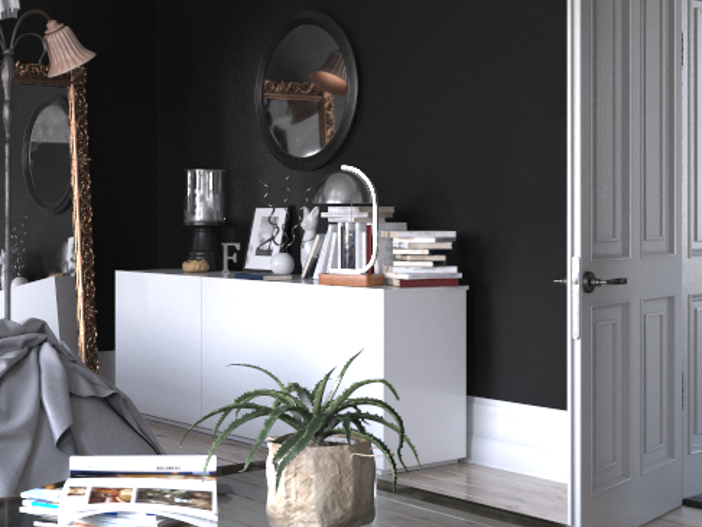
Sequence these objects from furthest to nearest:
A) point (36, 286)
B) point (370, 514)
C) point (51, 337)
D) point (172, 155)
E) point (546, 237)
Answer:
point (172, 155) > point (36, 286) > point (546, 237) > point (51, 337) > point (370, 514)

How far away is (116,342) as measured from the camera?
7.80 m

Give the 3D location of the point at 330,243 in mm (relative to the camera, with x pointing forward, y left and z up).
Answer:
(6768, 113, 108)

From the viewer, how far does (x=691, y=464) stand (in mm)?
5717

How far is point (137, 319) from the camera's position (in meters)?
7.61

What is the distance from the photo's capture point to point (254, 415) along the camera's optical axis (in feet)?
8.61

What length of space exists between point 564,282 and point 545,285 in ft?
4.48

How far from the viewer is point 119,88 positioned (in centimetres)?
838

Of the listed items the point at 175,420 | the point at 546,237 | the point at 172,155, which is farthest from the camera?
the point at 172,155

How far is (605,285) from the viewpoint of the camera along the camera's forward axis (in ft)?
16.1

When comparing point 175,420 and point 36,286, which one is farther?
point 36,286

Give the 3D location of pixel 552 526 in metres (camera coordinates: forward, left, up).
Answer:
(2.84, -0.43, -0.56)

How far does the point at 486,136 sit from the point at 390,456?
3.91m

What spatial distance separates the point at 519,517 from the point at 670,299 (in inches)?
110

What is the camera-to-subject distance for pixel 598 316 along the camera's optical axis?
16.1ft

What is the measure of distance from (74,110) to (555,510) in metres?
4.19

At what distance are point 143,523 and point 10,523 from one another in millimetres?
378

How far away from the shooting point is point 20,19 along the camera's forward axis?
23.5 ft

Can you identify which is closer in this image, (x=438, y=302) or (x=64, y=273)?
(x=438, y=302)

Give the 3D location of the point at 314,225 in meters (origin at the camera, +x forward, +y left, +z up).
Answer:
(6.91, 0.20, 0.20)

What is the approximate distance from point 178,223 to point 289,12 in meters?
1.72

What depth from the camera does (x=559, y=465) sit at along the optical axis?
6.05 meters
